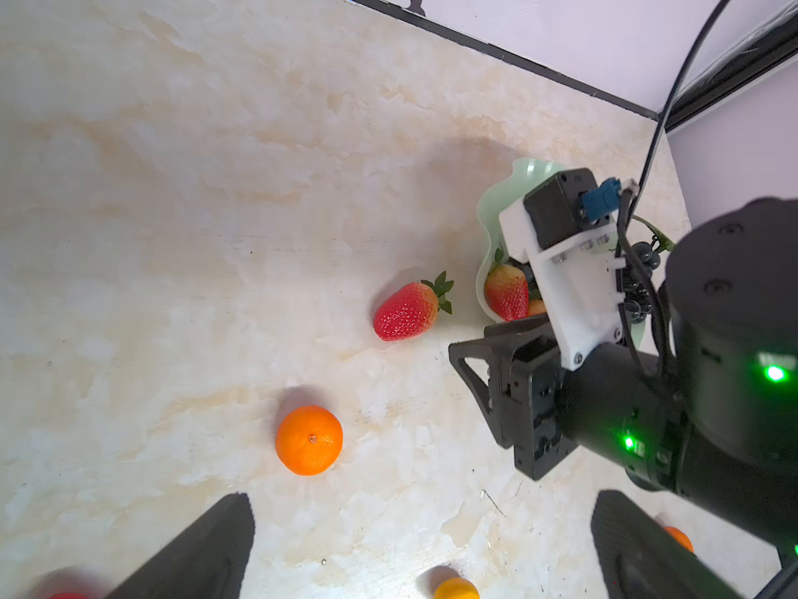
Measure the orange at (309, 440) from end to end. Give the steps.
Actual size ~ 4.3 cm
Opposite edges: (285, 417), (332, 463)
Size in pixels = sqrt((332 - 285)**2 + (463 - 417)**2) = 66 px
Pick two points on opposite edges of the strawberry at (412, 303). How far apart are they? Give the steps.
Actual size ~ 3.9 cm
Opposite edges: (401, 287), (429, 328)
Size in pixels = sqrt((429 - 401)**2 + (328 - 287)**2) = 50 px
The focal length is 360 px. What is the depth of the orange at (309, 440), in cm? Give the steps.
Distance = focal length * actual size / size in pixels = 360 * 4.3 / 66 = 23.5 cm
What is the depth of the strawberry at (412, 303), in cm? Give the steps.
Distance = focal length * actual size / size in pixels = 360 * 3.9 / 50 = 28.1 cm
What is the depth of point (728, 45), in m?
0.60
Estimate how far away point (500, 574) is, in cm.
31.9
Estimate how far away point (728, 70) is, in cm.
62.6
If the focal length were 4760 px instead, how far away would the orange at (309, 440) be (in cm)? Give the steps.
Distance = focal length * actual size / size in pixels = 4760 * 4.3 / 66 = 310.1 cm
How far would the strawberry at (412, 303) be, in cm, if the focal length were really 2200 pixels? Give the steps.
Distance = focal length * actual size / size in pixels = 2200 * 3.9 / 50 = 171.6 cm
